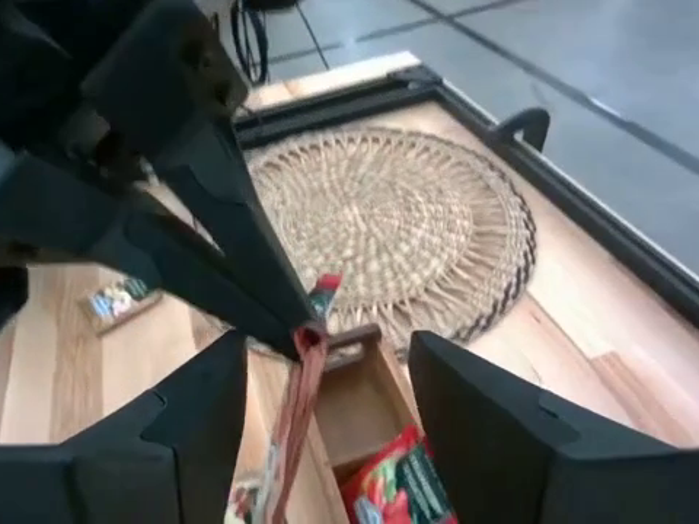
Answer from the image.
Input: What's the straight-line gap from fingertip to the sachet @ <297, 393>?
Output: Around 15 millimeters
